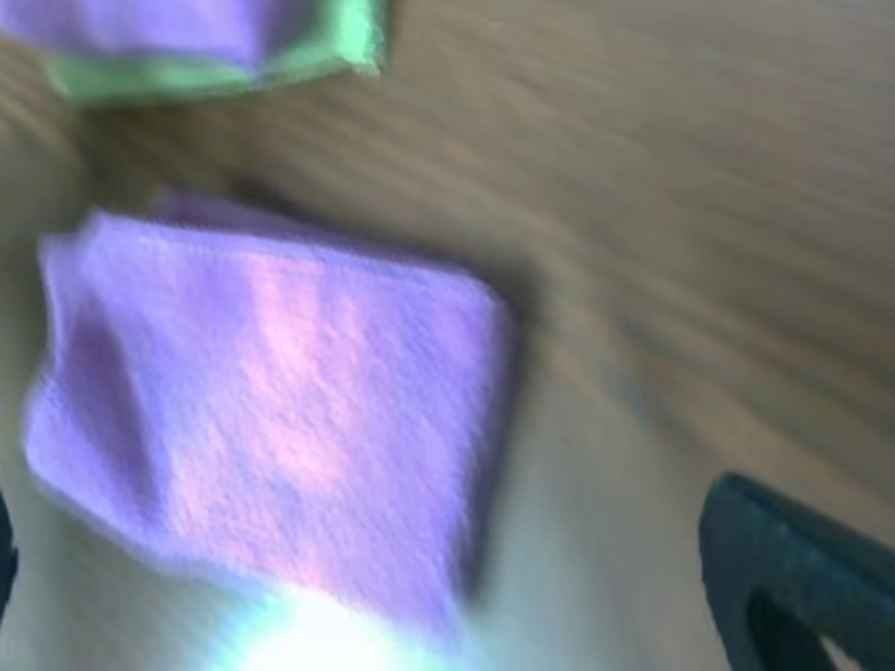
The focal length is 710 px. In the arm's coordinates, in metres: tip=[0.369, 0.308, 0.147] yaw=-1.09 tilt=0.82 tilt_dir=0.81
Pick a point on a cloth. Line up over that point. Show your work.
Cloth: at (268, 389)
Spot straight below the gripper: (499, 527)
Offset right in the image ≈ -0.065 m
Offset up in the image ≈ 0.042 m
Image right, in the arm's axes = (cos(yaw), sin(yaw)) = (cos(-1.09), sin(-1.09)) = (0.462, -0.887)
Image up, in the arm's axes = (-sin(yaw), cos(yaw)) = (0.887, 0.462)
Move = offset right * image right + offset up * image up = -0.065 * (0.462, -0.887) + 0.042 * (0.887, 0.462) = (0.007, 0.077) m
Target = tip + move = (0.369, 0.308) + (0.007, 0.077) = (0.376, 0.385) m
Distance to move = sqrt(0.007^2 + 0.077^2) = 0.077 m
Lined up to begin with (within 0.02 m)? 0.077 >= 0.02, so no
